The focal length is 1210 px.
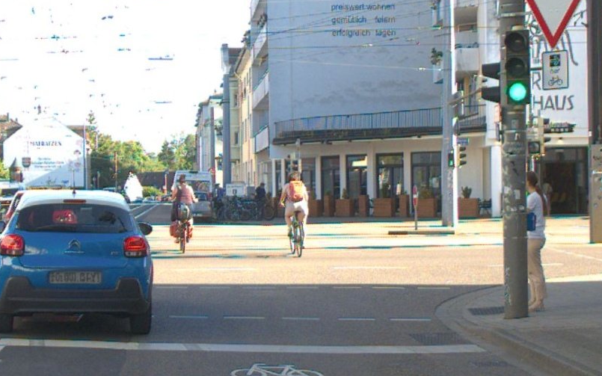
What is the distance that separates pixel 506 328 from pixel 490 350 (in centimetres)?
75

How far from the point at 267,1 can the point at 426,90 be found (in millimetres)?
9735

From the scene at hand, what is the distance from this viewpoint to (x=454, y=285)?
19.5 m

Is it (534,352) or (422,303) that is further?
(422,303)

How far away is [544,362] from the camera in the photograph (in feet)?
36.1

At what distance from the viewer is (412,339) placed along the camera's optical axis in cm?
1300

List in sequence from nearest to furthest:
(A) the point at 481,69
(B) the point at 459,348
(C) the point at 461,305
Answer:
1. (B) the point at 459,348
2. (C) the point at 461,305
3. (A) the point at 481,69

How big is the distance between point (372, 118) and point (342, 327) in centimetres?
5155

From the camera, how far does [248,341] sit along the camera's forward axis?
12763 mm

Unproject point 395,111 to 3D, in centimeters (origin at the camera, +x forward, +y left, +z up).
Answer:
(6532, -506, 393)

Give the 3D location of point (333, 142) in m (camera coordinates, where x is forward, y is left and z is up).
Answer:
(59.62, -1.62, 2.15)

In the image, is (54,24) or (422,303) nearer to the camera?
(422,303)

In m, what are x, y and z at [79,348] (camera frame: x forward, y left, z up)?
(11.64, 2.16, -1.49)

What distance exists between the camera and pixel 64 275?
1206 cm

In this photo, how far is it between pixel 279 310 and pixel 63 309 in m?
4.14

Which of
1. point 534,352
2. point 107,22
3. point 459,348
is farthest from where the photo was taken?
point 107,22

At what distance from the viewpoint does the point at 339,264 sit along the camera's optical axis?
942 inches

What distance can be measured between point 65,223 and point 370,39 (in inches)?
2123

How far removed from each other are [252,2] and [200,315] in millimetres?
63372

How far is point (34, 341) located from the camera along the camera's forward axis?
12.1 meters

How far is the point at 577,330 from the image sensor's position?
12383 mm

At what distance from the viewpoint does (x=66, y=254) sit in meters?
12.1
